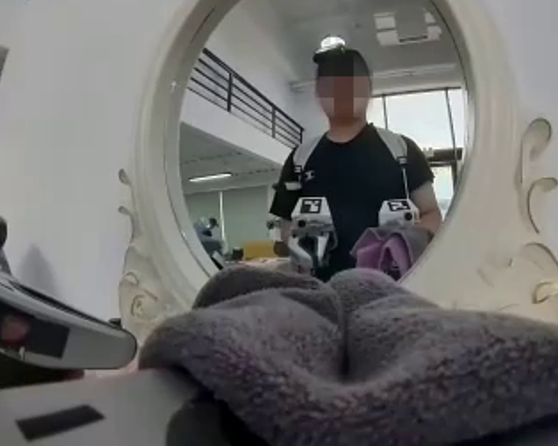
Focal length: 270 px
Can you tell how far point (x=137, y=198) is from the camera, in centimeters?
Roughly 42.9cm
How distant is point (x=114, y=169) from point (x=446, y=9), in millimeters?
Roughly 576mm
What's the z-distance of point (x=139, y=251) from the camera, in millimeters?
Roughly 435mm
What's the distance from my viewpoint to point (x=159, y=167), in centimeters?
Roughly 43.1cm
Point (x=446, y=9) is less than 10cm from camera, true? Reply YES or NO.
NO
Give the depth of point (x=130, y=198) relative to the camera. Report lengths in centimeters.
Roughly 44.5cm
